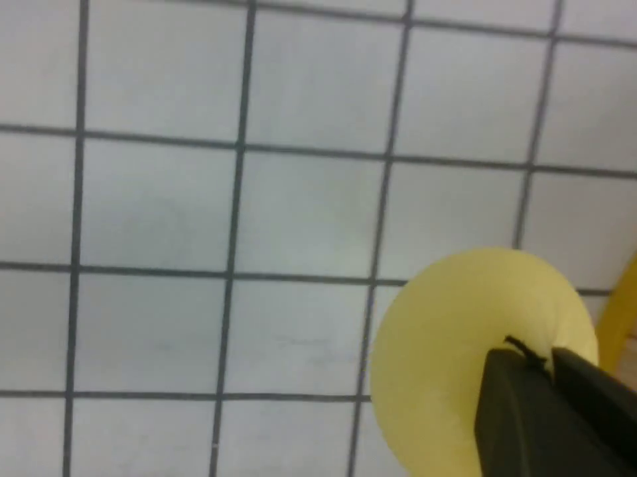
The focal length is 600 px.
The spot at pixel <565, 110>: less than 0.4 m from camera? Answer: Yes
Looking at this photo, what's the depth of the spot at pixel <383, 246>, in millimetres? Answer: 208 mm, roughly.
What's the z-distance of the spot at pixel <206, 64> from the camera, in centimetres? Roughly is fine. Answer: It's about 19 cm away.
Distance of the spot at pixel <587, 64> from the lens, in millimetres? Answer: Estimated at 210 mm.
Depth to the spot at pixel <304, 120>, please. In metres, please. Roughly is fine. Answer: 0.20 m or so.
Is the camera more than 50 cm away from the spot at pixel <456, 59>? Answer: No
